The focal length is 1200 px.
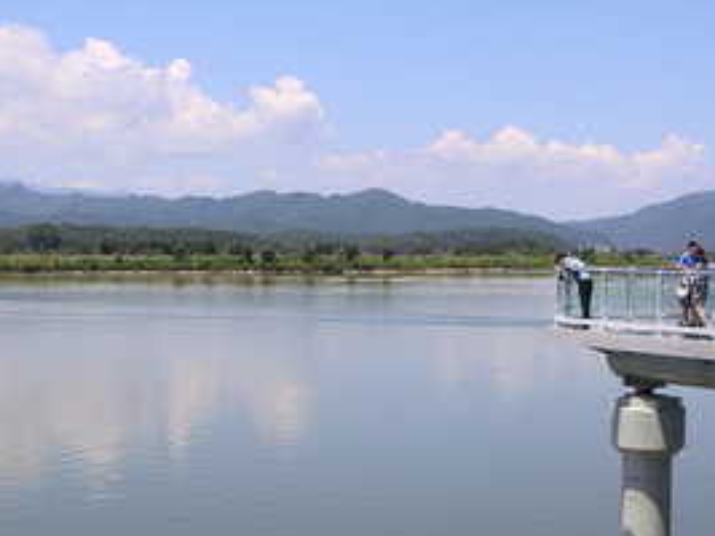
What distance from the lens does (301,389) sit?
157ft

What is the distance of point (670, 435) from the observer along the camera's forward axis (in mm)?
14989

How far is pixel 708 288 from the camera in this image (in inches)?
643

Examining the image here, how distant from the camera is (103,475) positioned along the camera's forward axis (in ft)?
102

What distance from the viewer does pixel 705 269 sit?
15078 mm

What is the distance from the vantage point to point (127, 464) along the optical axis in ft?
107

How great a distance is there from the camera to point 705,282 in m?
16.1

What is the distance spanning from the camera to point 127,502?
28155 millimetres

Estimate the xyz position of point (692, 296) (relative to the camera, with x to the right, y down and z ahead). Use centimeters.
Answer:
(440, 37, 1599)

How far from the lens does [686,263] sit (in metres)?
17.7
